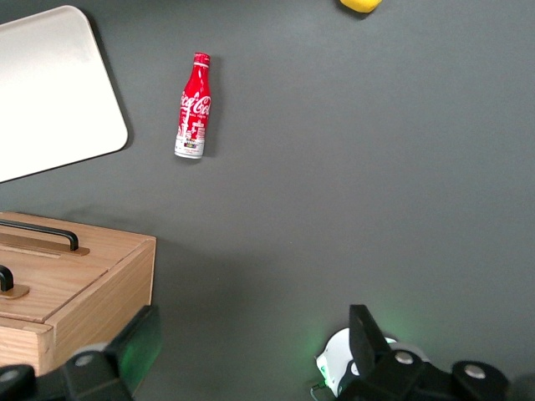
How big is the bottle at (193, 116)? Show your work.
Physical size ≈ 18.8 cm
Edge pixels: (188, 157), (201, 52)
Size in pixels = √((201 - 188)² + (157 - 52)²) = 106 px
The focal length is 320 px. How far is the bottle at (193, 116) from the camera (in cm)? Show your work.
Depth = focal length × physical size / size in pixels = 320 × 18.8 / 106 = 56.8 cm
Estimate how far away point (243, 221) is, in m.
0.669
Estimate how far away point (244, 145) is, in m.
0.636
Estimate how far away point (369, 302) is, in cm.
70.2
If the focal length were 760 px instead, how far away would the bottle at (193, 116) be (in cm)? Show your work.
Depth = focal length × physical size / size in pixels = 760 × 18.8 / 106 = 134.8 cm
